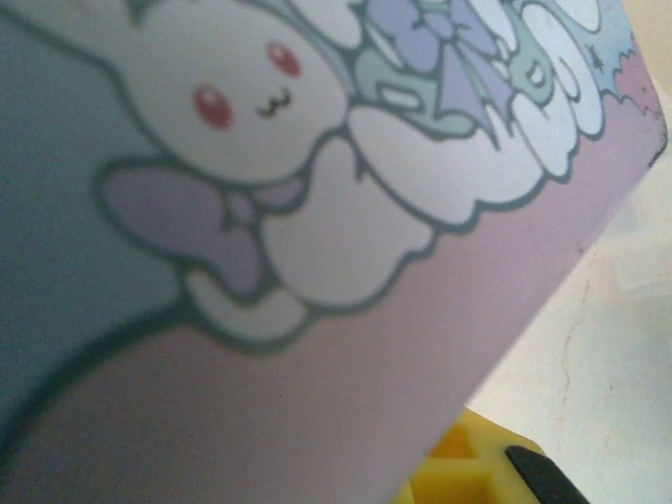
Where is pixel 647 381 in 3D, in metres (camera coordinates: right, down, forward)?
(0.178, 0.075, 0.234)

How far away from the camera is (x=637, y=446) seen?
0.204 meters

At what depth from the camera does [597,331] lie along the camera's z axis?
21.2 centimetres

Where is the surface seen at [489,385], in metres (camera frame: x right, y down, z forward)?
(0.055, 0.048, 0.146)

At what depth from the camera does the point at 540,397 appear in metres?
0.164

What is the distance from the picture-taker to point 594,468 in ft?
0.573

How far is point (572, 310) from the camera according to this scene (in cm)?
20.1

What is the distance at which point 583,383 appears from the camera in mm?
188

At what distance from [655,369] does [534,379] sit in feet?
0.459

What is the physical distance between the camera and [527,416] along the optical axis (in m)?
0.155

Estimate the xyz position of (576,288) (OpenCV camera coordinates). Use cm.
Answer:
(12.4, 1.9, 21.1)

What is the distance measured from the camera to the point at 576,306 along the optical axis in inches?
8.08

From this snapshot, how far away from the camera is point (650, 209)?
334 mm
